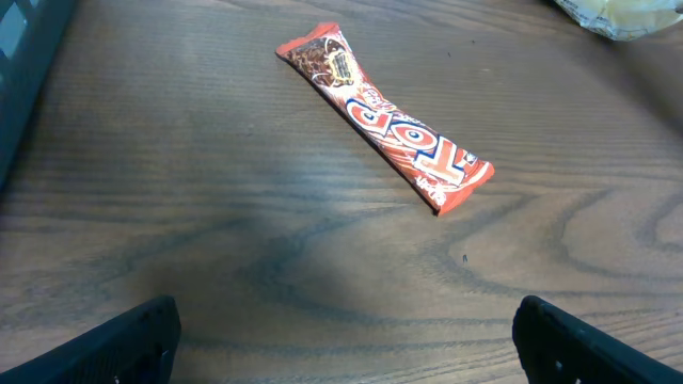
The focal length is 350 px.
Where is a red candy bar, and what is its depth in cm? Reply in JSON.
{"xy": [390, 134], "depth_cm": 23.5}
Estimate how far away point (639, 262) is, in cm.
26.6
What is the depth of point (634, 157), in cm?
32.0
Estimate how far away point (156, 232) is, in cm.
18.8
